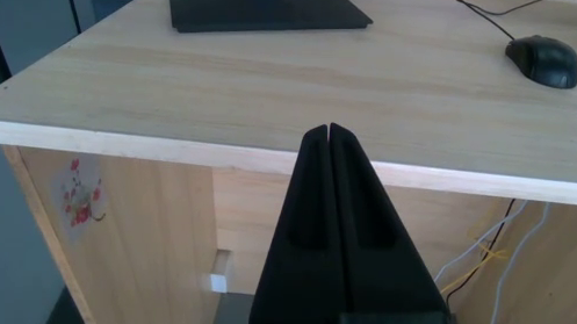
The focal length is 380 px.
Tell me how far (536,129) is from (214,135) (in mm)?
237

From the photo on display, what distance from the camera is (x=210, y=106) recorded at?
26.1 centimetres

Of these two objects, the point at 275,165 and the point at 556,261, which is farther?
the point at 556,261

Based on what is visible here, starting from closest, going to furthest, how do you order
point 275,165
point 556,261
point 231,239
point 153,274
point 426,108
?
point 275,165
point 426,108
point 153,274
point 556,261
point 231,239

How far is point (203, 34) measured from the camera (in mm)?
359

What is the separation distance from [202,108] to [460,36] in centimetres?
31.5

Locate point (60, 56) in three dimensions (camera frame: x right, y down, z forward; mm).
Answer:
(-185, -86, 306)

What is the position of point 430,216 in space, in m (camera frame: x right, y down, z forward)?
(0.321, 0.126, 0.852)

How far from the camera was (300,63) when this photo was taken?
1.069 ft

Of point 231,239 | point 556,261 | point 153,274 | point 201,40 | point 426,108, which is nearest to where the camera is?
point 426,108

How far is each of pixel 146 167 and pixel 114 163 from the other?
0.082 metres

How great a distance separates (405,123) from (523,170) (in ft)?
0.262

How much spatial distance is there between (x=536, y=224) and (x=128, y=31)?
80.1 centimetres

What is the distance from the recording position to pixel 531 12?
1.691 ft

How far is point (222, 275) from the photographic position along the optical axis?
90.5cm

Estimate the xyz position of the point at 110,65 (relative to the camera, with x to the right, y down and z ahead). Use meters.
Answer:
(-0.140, -0.075, 0.295)

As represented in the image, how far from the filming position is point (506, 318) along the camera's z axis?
830 millimetres

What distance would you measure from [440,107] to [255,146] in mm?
153

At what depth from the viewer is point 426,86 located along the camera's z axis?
314 millimetres

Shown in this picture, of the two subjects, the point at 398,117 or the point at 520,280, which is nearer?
the point at 398,117

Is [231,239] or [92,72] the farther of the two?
[231,239]

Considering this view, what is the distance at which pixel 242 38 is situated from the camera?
0.356 metres

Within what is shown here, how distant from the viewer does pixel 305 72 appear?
0.313m
